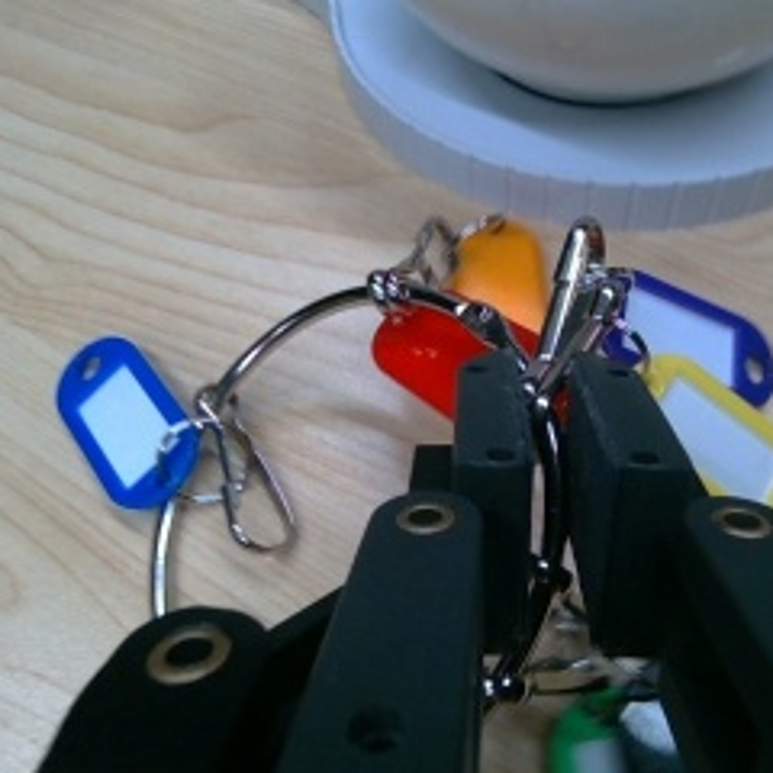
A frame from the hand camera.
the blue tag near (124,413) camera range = 14.3 cm.
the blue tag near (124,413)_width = 2.0 cm.
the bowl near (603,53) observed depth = 14.1 cm.
